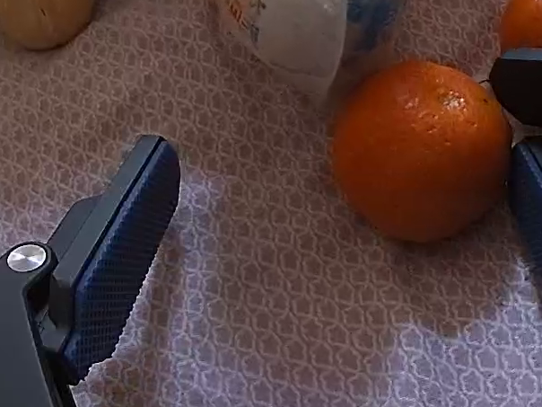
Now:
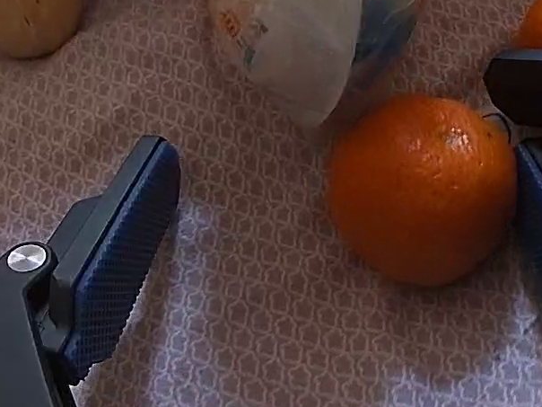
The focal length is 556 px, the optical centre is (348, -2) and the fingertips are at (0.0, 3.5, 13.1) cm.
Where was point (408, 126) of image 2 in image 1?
[407, 87]
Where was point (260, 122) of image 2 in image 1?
[266, 97]
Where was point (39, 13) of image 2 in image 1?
[54, 4]
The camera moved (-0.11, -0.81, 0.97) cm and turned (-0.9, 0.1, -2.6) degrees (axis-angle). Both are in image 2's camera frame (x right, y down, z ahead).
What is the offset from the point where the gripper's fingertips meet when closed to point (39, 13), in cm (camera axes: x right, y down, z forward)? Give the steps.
Match in image 1: (54, 4)
Lens distortion: too large to triangulate
Estimated depth ≈ 12.8 cm
Right of the camera ≈ -8.0 cm
Down from the camera ≈ 0.4 cm
From the fingertips = (right, down, depth) − fingertips = (-8.0, 0.4, 12.8) − (0.0, 3.5, 13.1) = (-8.0, -3.1, -0.3) cm
Would closing now pinch that exact spot? no
